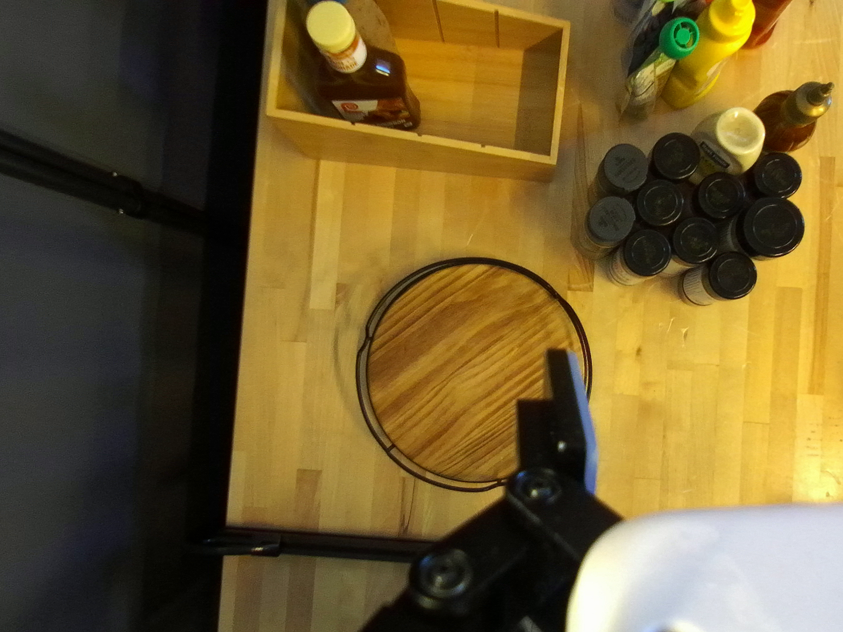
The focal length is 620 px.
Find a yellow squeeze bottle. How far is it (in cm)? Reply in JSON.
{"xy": [710, 60], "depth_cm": 57.0}
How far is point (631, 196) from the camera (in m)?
0.57
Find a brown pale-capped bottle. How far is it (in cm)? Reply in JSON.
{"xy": [788, 110], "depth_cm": 53.6}
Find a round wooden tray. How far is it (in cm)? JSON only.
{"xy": [465, 325], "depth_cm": 64.8}
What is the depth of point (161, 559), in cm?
79.9
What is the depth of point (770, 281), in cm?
66.8
